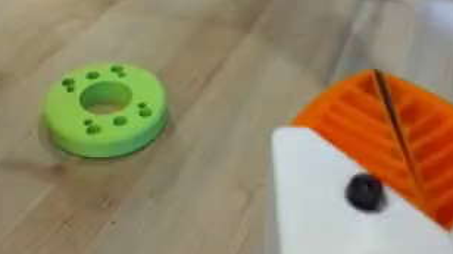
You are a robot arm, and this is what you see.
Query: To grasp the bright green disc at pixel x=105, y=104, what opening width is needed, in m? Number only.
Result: 0.085
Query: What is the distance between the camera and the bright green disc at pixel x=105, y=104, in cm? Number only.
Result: 40.9
